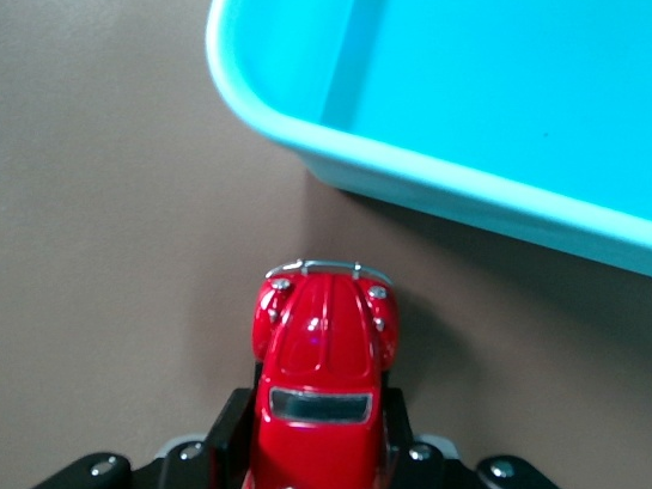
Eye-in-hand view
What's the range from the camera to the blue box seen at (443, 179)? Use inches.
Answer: 3.9
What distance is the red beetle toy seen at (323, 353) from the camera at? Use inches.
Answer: 5.4
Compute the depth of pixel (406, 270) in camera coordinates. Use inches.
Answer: 7.9
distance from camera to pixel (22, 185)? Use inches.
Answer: 8.3
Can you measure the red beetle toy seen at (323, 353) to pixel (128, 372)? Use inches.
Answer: 4.4
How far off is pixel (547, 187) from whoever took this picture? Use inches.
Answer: 7.6
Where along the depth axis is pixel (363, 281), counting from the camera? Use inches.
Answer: 6.4
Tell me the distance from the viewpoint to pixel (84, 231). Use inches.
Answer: 8.2
